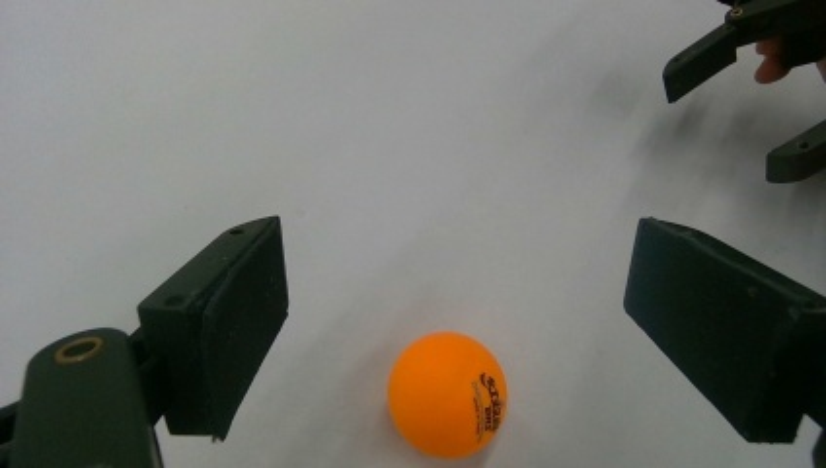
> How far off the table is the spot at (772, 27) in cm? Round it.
Its height is 7 centimetres.
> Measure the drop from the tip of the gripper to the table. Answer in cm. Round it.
I'd estimate 7 centimetres.
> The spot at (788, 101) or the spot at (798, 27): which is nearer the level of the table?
It's the spot at (788, 101).
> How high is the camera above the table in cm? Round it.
It's 17 centimetres up.
